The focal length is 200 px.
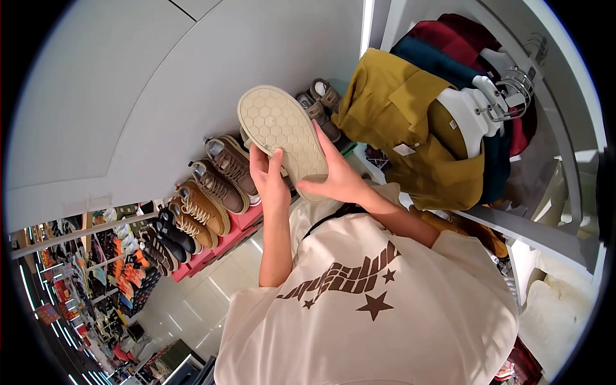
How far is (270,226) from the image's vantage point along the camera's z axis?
1.289 feet

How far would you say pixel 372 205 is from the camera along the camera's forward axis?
1.243 ft

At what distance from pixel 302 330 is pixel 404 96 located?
1.375 feet

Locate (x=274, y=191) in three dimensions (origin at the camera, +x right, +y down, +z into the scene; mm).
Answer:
(-68, -9, 351)

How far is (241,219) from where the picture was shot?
0.726 metres

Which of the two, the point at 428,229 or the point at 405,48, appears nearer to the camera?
the point at 405,48

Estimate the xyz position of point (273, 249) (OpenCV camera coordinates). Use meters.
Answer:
(-0.083, 0.116, 0.413)

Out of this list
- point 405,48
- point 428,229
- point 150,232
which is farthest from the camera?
point 150,232

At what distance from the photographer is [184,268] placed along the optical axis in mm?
823

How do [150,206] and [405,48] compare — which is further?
[150,206]

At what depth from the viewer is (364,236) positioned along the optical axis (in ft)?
1.138

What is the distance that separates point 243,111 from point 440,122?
1.239 feet

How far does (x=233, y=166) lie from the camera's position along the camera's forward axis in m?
0.614

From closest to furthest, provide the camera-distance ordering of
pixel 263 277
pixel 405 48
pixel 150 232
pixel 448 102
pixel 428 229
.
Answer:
pixel 448 102 → pixel 405 48 → pixel 428 229 → pixel 263 277 → pixel 150 232

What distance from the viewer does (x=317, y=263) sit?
0.354 meters

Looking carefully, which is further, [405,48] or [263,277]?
[263,277]

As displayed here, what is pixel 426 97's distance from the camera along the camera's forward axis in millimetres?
262

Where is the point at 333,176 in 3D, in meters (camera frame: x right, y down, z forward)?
(0.040, -0.036, 0.371)

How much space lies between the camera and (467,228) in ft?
2.533

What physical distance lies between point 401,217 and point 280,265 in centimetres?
28.1

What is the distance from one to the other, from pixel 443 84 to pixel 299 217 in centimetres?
53.3

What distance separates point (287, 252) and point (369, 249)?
19.8cm

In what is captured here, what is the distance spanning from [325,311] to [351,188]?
0.225 metres
